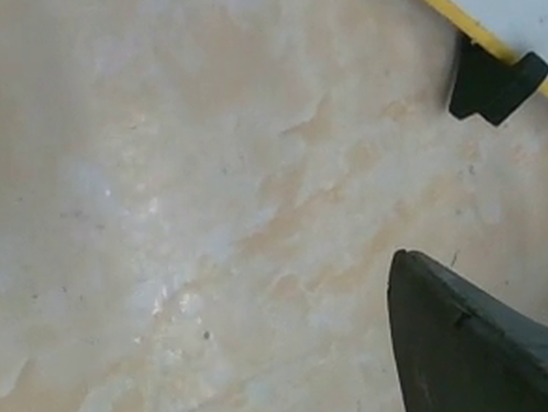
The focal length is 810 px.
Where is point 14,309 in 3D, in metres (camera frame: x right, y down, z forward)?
(-0.083, 0.033, 0.252)

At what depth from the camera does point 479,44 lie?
328 mm

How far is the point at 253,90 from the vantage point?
0.980ft

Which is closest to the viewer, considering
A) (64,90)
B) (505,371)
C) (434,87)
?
(505,371)

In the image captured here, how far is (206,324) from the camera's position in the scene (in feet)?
0.95

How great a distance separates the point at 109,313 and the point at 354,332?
10.5 cm

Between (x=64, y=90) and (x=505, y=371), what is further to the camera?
(x=64, y=90)

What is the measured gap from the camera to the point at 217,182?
0.29 m

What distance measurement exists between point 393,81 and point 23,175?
15.8 centimetres

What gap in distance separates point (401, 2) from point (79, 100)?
14.5cm

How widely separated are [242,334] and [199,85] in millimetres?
92

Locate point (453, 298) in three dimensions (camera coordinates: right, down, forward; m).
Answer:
(0.025, 0.013, 0.119)

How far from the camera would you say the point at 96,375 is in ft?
0.88

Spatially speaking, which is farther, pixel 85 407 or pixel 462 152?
pixel 462 152

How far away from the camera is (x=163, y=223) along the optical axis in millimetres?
281

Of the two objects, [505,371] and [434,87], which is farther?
[434,87]

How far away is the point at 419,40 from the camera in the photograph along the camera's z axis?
342 mm

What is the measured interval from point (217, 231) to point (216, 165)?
2.4 centimetres

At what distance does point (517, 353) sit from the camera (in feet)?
0.32

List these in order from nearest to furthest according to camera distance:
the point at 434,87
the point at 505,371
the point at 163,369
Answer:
1. the point at 505,371
2. the point at 163,369
3. the point at 434,87

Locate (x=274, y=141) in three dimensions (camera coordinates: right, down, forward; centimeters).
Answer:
(-0.1, -2.4, 30.4)

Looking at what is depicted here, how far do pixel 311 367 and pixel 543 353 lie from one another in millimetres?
223

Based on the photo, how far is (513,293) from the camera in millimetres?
377
